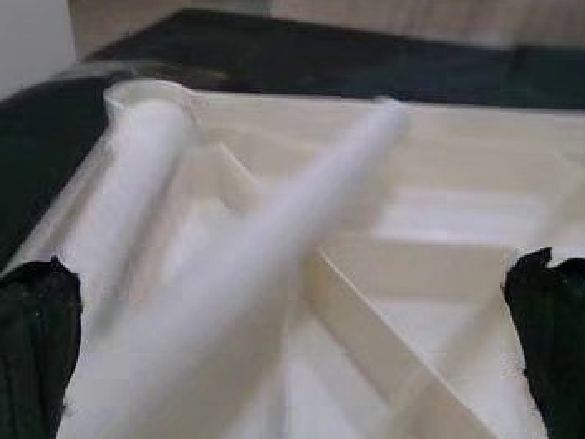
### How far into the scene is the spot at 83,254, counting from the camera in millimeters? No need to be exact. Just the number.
264

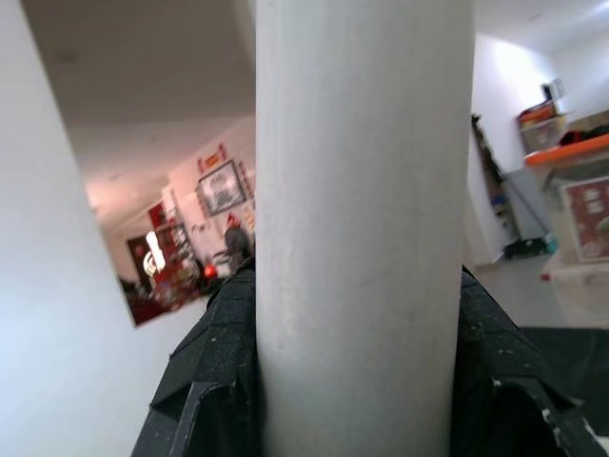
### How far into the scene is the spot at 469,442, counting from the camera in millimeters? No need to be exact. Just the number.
61

